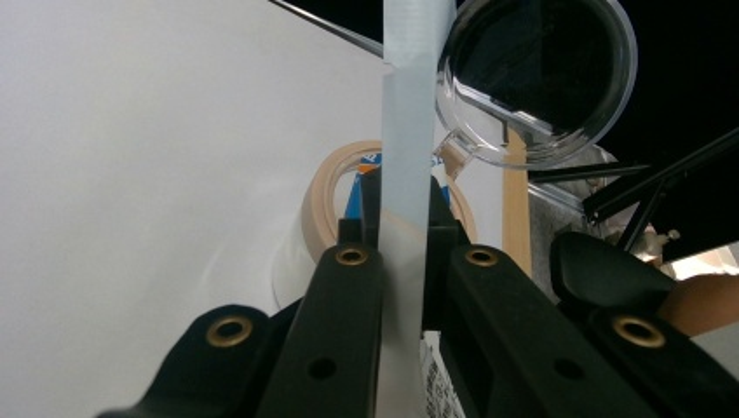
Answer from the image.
viewer distance to pixel (544, 65):
16.6 cm
depth gap pixel (694, 286) vs pixel (459, 274):
28.4 cm
Distance (pixel (216, 157), pixel (535, 218)):
131.7 cm
pixel (535, 218) depth value:
135.8 cm
est. distance pixel (230, 235) to pixel (459, 274):
18.3 cm
